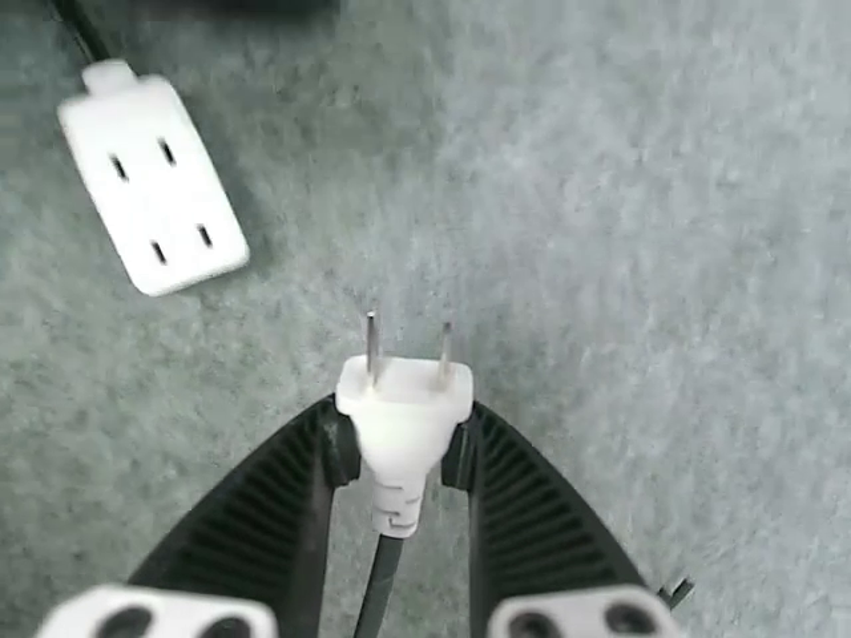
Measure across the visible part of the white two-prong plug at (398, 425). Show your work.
Actual size ≈ 2.3 cm
Edge pixels: (335, 395), (447, 448)
Apparent size = √((447 - 335)² + (448 - 395)²) = 124 px
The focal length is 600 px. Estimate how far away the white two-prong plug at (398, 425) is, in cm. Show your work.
Depth = focal length · actual size / apparent size = 600 · 2.3 / 124 = 11.1 cm
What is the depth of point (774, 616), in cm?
31.0
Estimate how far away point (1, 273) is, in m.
0.163
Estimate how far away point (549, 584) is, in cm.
8.1
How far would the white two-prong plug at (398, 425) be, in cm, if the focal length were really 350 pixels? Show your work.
Depth = focal length · actual size / apparent size = 350 · 2.3 / 124 = 6.5 cm
